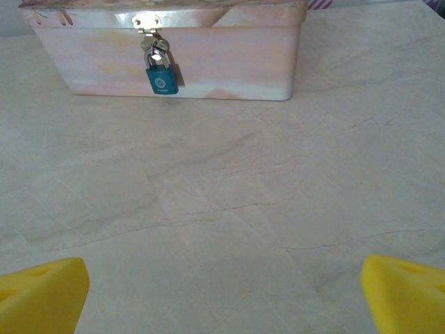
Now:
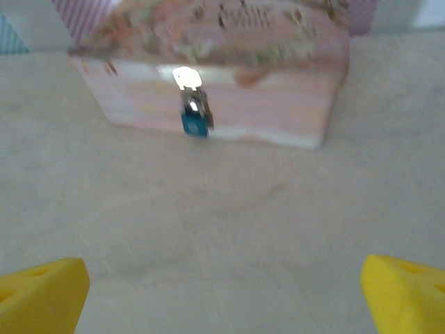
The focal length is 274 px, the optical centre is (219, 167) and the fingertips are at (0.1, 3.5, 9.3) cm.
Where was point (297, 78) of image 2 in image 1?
[259, 12]
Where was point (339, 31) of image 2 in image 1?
out of view
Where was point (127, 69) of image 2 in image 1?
[83, 17]
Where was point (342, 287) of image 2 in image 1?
[318, 221]
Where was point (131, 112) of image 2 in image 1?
[93, 73]
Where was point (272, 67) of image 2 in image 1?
[233, 3]
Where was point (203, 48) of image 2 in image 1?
out of view
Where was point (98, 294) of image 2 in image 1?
[50, 249]
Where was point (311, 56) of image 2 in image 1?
out of view
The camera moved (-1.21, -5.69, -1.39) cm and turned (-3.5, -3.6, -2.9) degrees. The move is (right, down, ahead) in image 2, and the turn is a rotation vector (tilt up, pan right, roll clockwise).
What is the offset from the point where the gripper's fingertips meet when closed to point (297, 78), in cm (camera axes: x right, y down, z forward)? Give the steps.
In image 1: (259, 12)
Lens distortion: small
Corrected for the turn = (259, 12) rotated by (3.5, 3.6, 2.9) degrees = (287, -10)
Disparity in y = -10 − 78 = -88 px
Pixels from centre = -10 − 167 = -177 px
Depth = (focal length × move down − pixels from centre × move ahead) ÷ disparity = (274 × (-5.69) − (-177) × (-1.39)) ÷ (-88) = (-1559.06 − 246.03) ÷ (-88) = -1805.09 ÷ (-88) = 20.5 cm
Right of the camera = (x − centre x) × depth ÷ focal length = (297 − 219) × 20.5 ÷ 274 = 5.8 cm
Down from the camera = (y − centre y) × depth ÷ focal length = (78 − 167) × 20.5 ÷ 274 = -6.7 cm
From the fingertips = (right, down, depth) − fingertips = (5.8, -6.7, 20.5) − (0.1, 3.5, 9.3) = (5.7, -10.2, 11.2) cm
If I closed now, would that point be between the fingertips? no
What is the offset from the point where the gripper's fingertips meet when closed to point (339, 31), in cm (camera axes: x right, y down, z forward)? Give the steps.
In image 1: out of view, so can't triangulate
Depth by eye ≈ 22.6 cm
Right of the camera ≈ 10.0 cm
Down from the camera ≈ -11.4 cm
From the fingertips = (right, down, depth) − fingertips = (10.0, -11.4, 22.6) − (0.1, 3.5, 9.3) = (9.9, -14.9, 13.3) cm
If I closed now, would that point be between the fingertips? no
